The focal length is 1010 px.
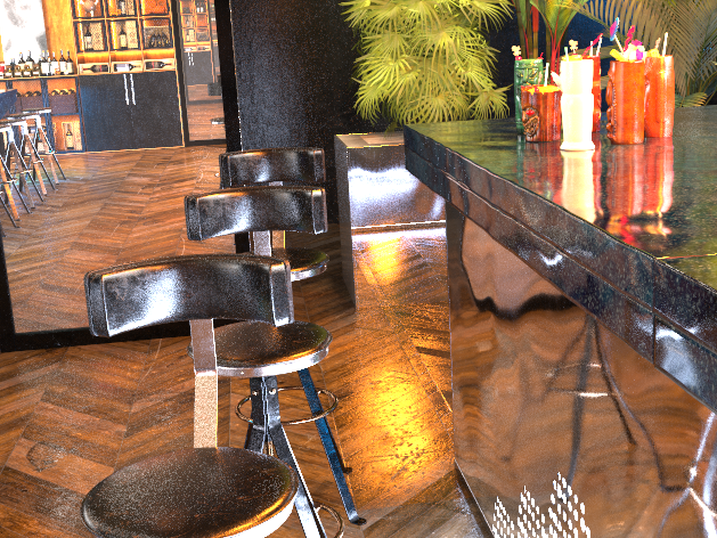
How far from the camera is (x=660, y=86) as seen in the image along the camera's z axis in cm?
246

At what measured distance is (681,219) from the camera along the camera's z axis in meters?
1.50

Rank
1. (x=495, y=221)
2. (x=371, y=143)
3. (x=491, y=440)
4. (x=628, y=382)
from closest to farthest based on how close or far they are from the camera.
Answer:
(x=628, y=382), (x=495, y=221), (x=491, y=440), (x=371, y=143)

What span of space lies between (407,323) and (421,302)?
0.38 metres

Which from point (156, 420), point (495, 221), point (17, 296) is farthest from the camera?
point (17, 296)

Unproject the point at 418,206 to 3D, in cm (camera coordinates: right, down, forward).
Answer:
(32, -33, 538)

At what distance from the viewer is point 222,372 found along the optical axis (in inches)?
84.7

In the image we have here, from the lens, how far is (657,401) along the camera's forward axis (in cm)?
159

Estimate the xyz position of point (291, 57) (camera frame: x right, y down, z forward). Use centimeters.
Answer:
(-50, -159, 761)

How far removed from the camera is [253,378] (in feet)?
7.48

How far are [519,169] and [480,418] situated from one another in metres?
1.06

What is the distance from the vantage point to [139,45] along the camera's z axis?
4.83 metres

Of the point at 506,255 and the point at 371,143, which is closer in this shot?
the point at 506,255

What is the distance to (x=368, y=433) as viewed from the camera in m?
3.76

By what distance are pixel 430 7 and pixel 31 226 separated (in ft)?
7.26

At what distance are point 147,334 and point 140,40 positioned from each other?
4.73ft

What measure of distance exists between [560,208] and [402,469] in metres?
1.98

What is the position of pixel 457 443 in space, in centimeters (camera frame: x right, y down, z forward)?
(33, 58, 334)

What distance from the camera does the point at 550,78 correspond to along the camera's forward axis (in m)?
5.54

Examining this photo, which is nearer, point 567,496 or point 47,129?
point 567,496

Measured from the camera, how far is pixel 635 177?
1905 millimetres

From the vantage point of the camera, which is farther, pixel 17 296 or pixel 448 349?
pixel 17 296

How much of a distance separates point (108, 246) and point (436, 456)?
7.39ft
